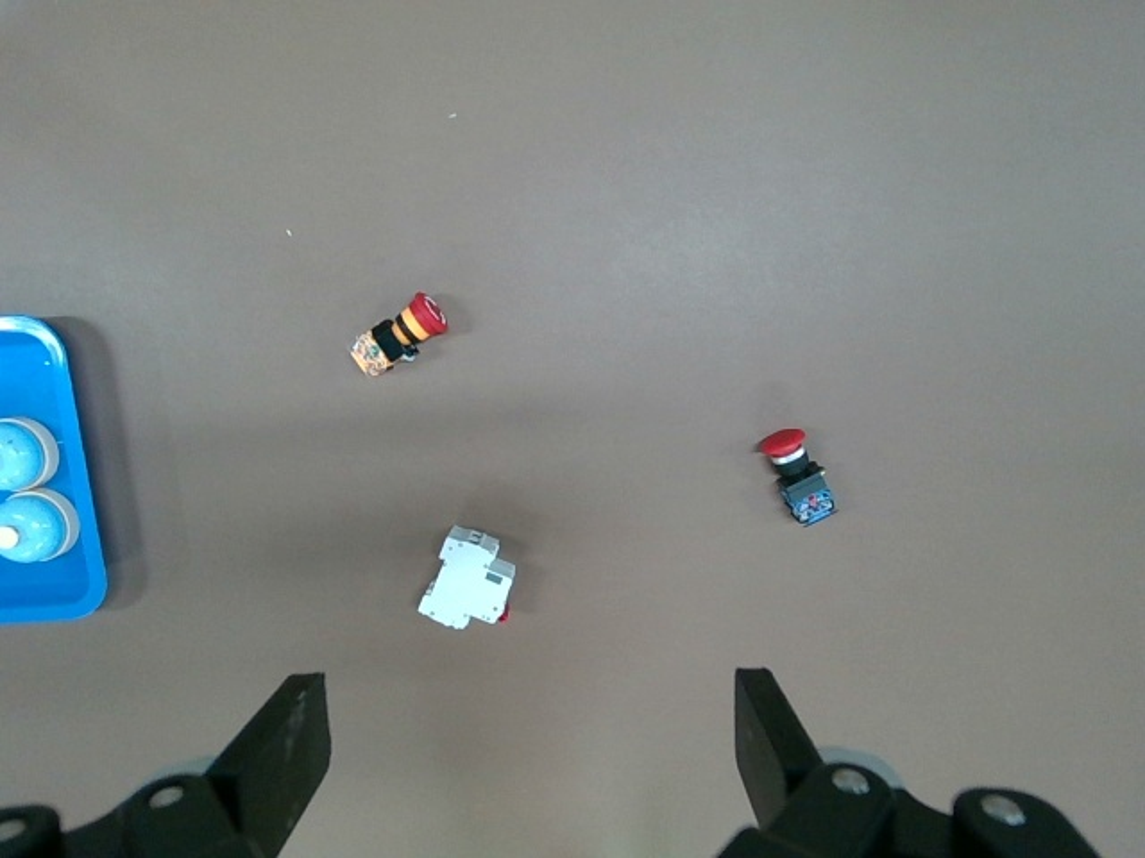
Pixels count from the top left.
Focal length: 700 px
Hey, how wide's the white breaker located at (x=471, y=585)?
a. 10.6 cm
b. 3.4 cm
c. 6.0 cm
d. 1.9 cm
c.
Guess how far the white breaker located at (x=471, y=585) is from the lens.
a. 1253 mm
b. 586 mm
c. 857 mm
b.
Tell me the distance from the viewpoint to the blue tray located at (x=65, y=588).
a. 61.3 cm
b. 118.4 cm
a.
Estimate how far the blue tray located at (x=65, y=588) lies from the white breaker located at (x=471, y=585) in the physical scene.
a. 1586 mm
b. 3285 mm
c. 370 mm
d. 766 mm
c.
